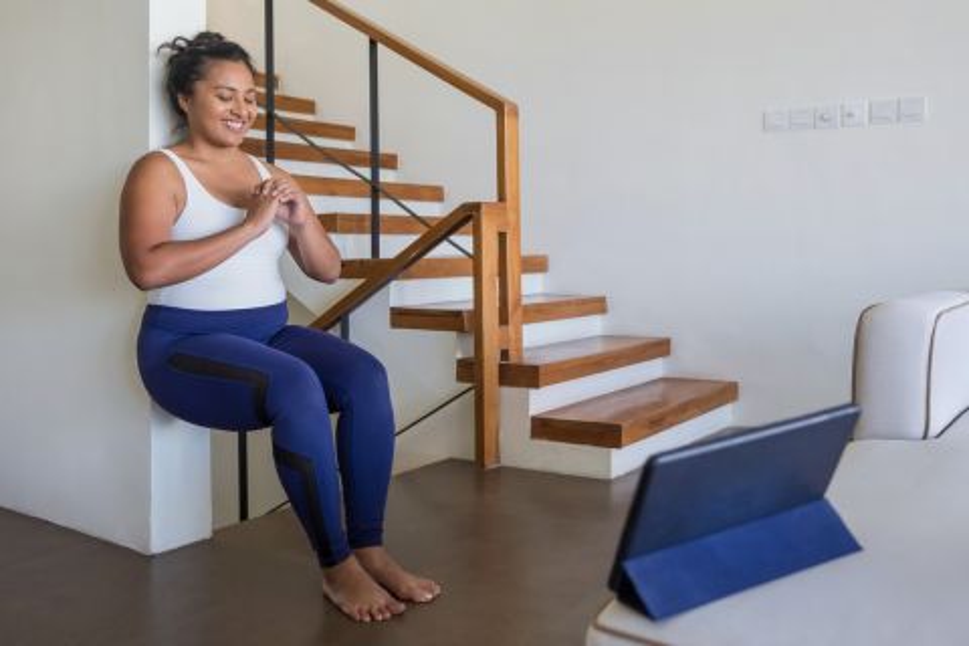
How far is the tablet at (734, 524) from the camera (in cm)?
82.5
